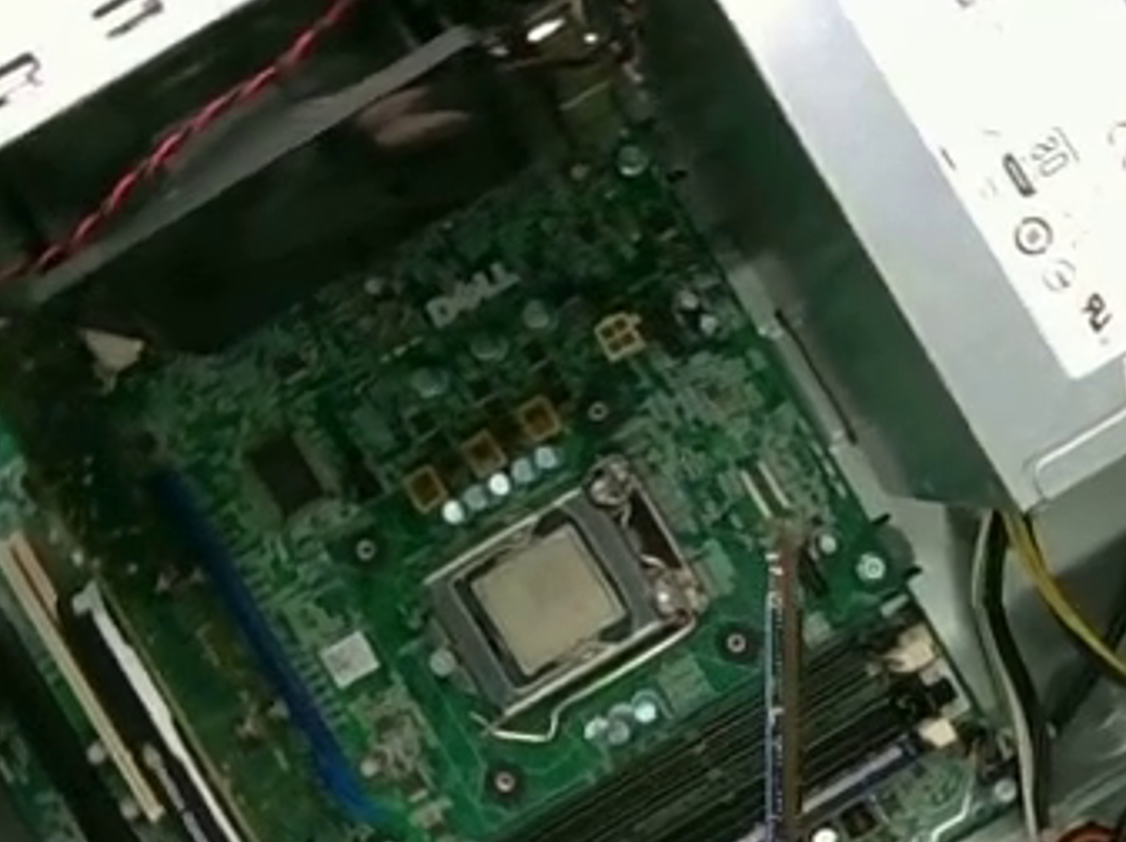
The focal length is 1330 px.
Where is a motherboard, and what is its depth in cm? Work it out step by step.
Position in the image: (342, 629)
Edge pixels: (33, 821), (804, 407)
Size in the image = sqrt((804 - 33)^2 + (821 - 407)^2) = 875 px
Physical size ≈ 24.2 cm
Distance from the camera = focal length * physical size / size in the image = 1330 * 24.2 / 875 = 36.8 cm
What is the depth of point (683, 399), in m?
0.369
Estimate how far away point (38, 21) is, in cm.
21.0
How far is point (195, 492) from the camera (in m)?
0.367
